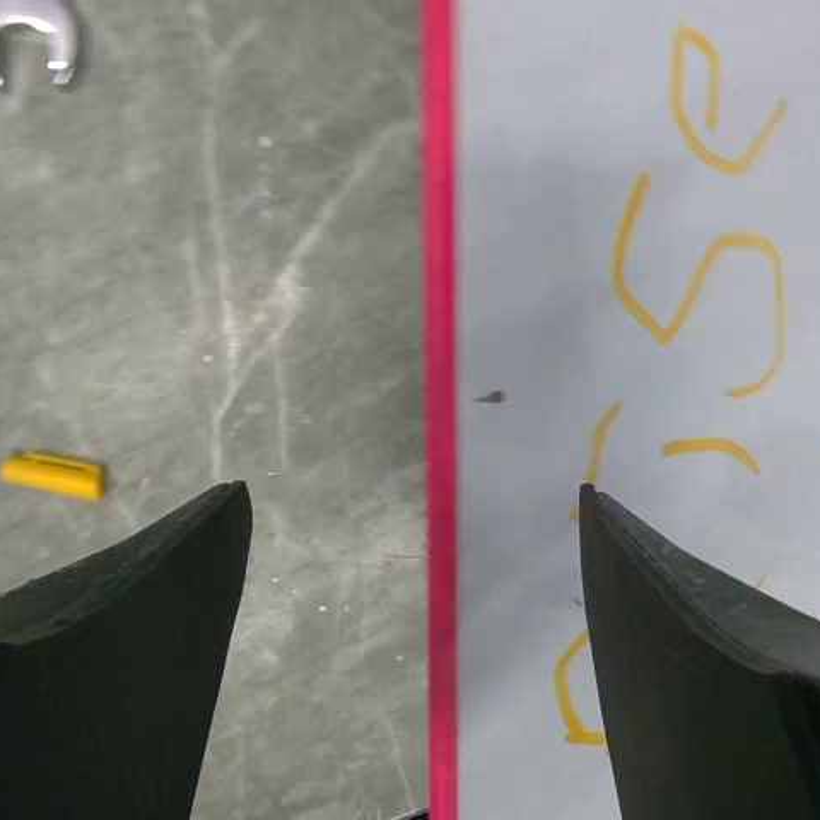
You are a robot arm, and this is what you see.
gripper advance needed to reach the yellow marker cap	10.0 cm
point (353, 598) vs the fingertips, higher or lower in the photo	lower
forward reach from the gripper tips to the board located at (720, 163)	10.1 cm
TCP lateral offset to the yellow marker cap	left 17.0 cm
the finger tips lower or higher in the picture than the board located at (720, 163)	lower
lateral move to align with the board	right 8.1 cm
